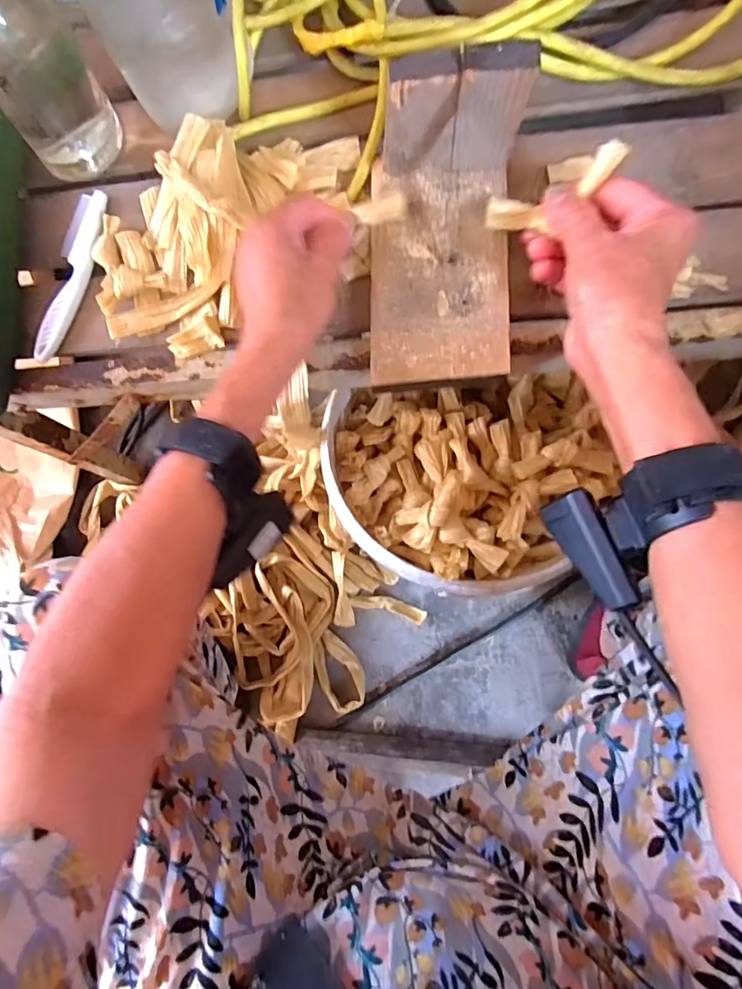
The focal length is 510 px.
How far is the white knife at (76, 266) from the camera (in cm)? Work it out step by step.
Edges: (97, 189), (47, 363)
Actual size across the view ≈ 13.5 cm
Size in pixels = sqrt((97 - 47)^2 + (363 - 189)^2) = 181 px
Distance = focal length * actual size / size in pixels = 510 * 13.5 / 181 = 38.0 cm
